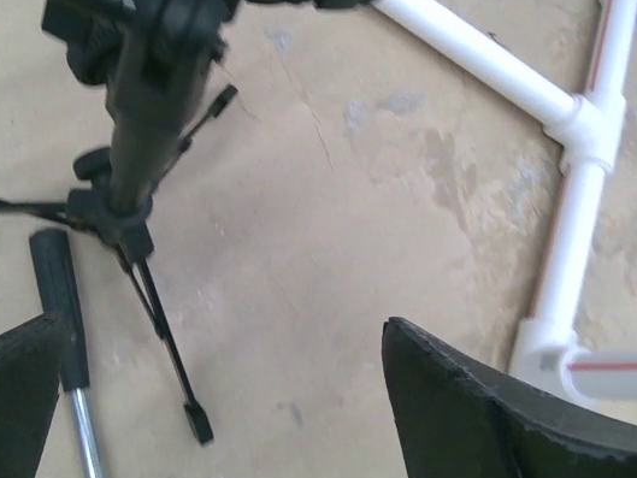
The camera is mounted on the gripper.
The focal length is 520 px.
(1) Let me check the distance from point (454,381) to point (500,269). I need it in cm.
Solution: ~29.0 cm.
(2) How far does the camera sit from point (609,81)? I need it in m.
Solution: ~0.427 m.
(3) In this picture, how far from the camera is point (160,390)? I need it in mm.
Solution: ~258 mm.
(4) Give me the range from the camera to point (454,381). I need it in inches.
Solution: ~4.0 in.
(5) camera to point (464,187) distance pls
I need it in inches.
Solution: ~14.8 in.
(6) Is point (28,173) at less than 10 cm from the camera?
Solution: No.
